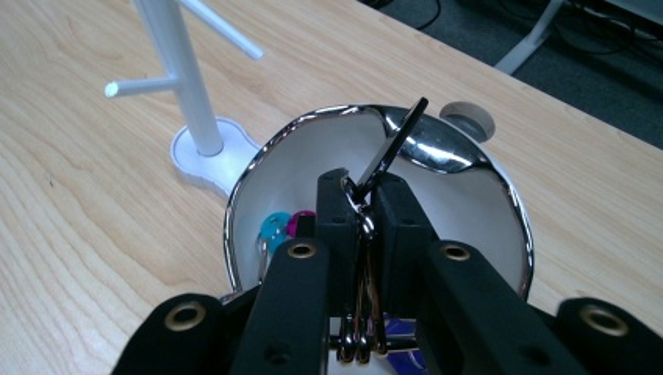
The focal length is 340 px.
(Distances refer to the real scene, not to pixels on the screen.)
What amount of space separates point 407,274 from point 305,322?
0.115ft

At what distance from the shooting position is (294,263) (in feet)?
0.233

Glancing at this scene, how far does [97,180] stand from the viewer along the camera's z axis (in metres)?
0.255

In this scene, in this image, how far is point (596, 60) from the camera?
1.343 m

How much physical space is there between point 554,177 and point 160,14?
0.973ft

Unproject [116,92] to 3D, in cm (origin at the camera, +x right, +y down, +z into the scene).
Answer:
(-9.7, -4.4, 15.4)

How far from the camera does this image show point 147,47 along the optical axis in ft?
1.103

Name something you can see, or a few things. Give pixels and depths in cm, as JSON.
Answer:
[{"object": "chrome-rimmed white bowl", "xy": [241, 188], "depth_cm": 15.5}, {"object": "small grey round disc", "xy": [468, 119], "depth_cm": 31.7}, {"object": "white peg stand", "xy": [183, 77], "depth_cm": 19.3}]

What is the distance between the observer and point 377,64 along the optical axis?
1.100 feet

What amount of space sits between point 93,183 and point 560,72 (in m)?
1.559

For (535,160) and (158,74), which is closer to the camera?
(535,160)

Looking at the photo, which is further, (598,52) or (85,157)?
(598,52)

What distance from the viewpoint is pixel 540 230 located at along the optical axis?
24.9cm

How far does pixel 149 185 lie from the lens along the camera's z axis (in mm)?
255

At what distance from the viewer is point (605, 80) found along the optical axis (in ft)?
4.222

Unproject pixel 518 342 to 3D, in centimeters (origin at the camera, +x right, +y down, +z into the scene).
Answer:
(2.8, 2.3, 5.0)

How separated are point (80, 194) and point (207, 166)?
96 millimetres

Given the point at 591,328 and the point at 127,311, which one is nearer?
the point at 591,328
